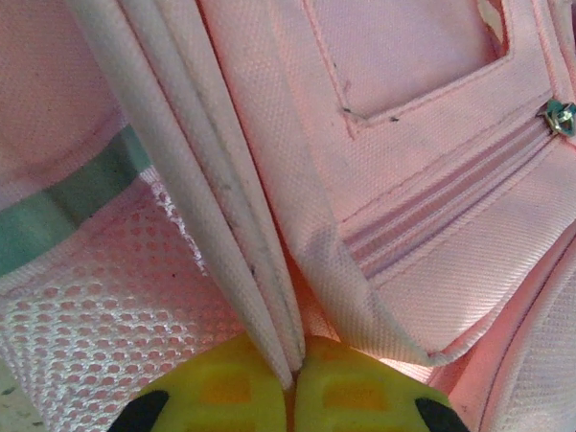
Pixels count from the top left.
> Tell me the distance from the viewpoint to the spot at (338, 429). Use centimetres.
~6 centimetres
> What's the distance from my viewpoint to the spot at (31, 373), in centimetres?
~8 centimetres
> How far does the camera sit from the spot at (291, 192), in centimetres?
~9 centimetres
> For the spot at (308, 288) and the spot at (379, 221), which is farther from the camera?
the spot at (379, 221)
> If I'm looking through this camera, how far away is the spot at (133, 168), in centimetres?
~9 centimetres
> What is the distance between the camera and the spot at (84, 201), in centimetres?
~9 centimetres
